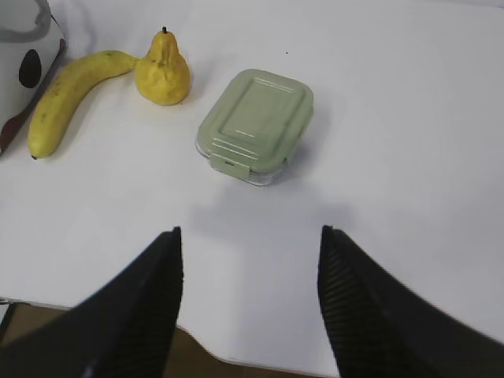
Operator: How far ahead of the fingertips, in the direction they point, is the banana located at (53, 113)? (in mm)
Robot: About 357 millimetres.
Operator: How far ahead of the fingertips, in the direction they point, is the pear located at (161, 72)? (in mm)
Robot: About 387 millimetres.
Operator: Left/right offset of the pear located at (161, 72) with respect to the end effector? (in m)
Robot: Left by 0.101 metres.
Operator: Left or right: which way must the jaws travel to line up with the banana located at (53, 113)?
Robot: Left.
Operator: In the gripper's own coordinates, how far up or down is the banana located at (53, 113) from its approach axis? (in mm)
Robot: Down by 52 millimetres.
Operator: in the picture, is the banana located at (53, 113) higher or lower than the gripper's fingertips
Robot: Higher.
